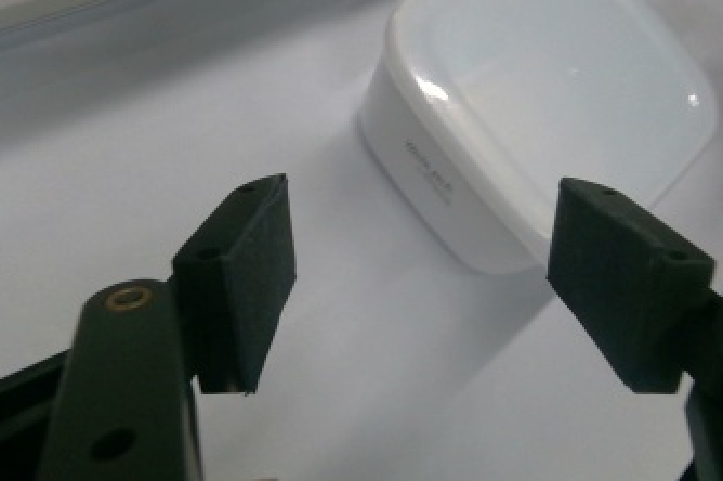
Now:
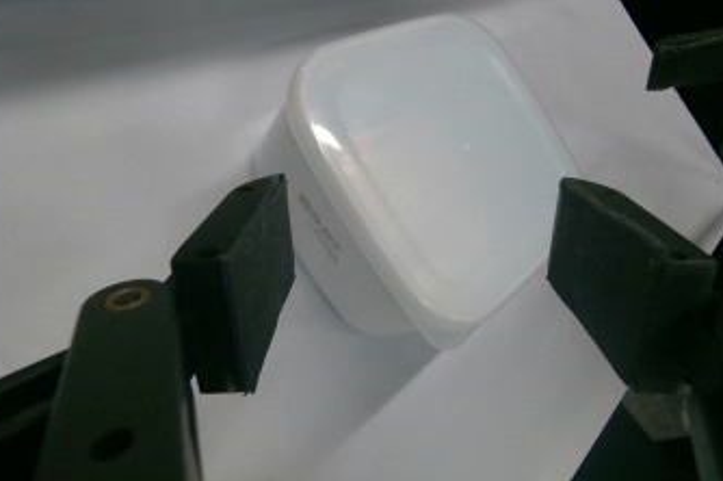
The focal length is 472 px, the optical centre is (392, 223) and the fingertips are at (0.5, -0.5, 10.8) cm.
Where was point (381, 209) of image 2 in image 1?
[491, 147]
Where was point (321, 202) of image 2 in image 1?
[429, 147]
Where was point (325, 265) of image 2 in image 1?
[437, 208]
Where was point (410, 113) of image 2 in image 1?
[512, 46]
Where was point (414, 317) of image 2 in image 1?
[535, 251]
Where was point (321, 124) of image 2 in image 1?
[422, 70]
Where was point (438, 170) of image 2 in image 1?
[548, 101]
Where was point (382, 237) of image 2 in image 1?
[494, 174]
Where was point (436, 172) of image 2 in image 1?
[546, 104]
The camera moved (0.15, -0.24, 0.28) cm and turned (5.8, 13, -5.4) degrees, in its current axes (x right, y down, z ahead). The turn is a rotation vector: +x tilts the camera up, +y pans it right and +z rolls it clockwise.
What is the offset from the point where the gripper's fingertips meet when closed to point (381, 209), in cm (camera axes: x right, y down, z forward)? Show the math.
Same point in image 1: (491, 147)
Lens distortion: small
With the camera's turn undone = (491, 147) rotated by (-5.8, -13, 5.4) degrees = (386, 201)
Disparity in y = 201 - 209 = -8 px, too small to triangulate
Estimated depth ≈ 15.3 cm
Right of the camera = (x - centre x) · depth / focal length = (381 - 392) · 15.3 / 472 = -0.4 cm
Down from the camera = (y - centre y) · depth / focal length = (209 - 223) · 15.3 / 472 = -0.5 cm
From the fingertips = (right, down, depth) - fingertips = (-0.4, -0.5, 15.3) - (0.5, -0.5, 10.8) = (-0.9, 0.0, 4.5) cm
Between the fingers? no
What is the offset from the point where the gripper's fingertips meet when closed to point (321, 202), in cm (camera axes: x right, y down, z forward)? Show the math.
Same point in image 1: (429, 147)
Lens distortion: small
With the camera's turn undone = (429, 147) rotated by (-5.8, -13, 5.4) degrees = (326, 194)
Disparity in y = 194 - 202 = -8 px, too small to triangulate
Estimated depth ≈ 15.9 cm
Right of the camera = (x - centre x) · depth / focal length = (321 - 392) · 15.9 / 472 = -2.4 cm
Down from the camera = (y - centre y) · depth / focal length = (202 - 223) · 15.9 / 472 = -0.7 cm
From the fingertips = (right, down, depth) - fingertips = (-2.4, -0.7, 15.9) - (0.5, -0.5, 10.8) = (-2.9, -0.2, 5.1) cm
Between the fingers? no
